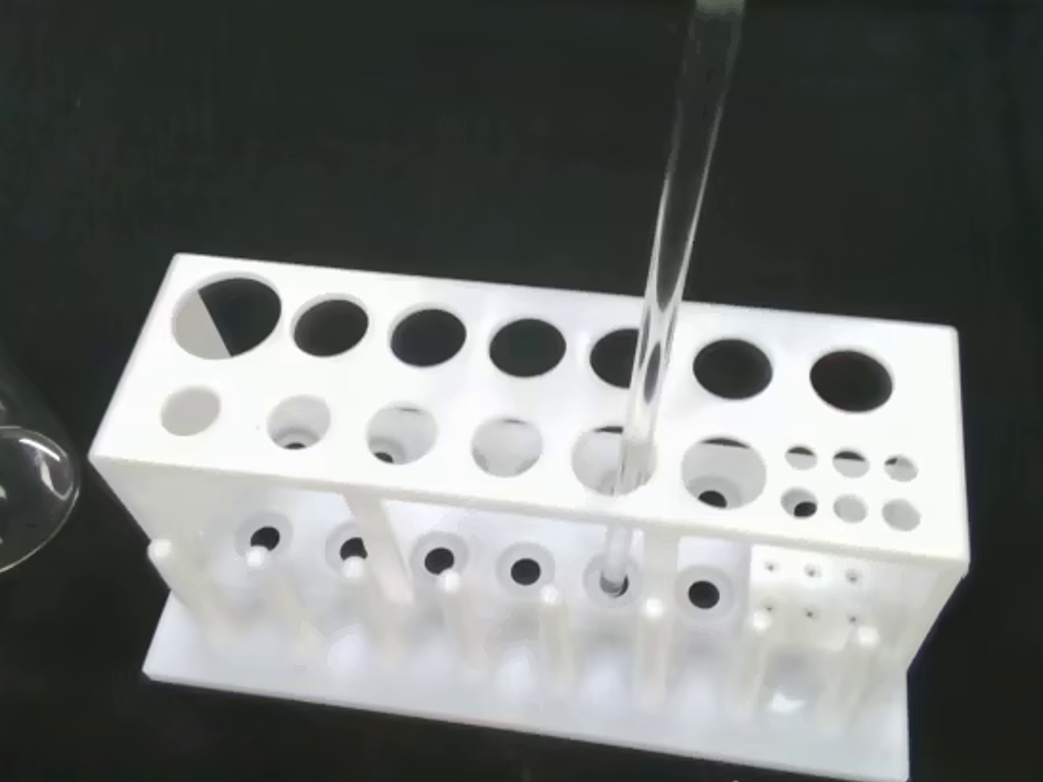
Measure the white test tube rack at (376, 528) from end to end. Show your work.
True size: about 22.5 cm
Opposite edges: (105, 478), (967, 560)
Size in the image = sqrt((967 - 105)^2 + (560 - 478)^2) = 866 px
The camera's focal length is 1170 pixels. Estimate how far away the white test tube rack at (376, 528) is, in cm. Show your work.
Distance from the camera = focal length * true size / size in the image = 1170 * 22.5 / 866 = 30.4 cm
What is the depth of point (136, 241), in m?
0.467
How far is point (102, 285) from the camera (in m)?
0.454
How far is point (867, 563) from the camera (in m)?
0.353
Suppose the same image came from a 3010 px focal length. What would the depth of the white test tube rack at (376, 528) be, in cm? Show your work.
Distance from the camera = focal length * true size / size in the image = 3010 * 22.5 / 866 = 78.2 cm
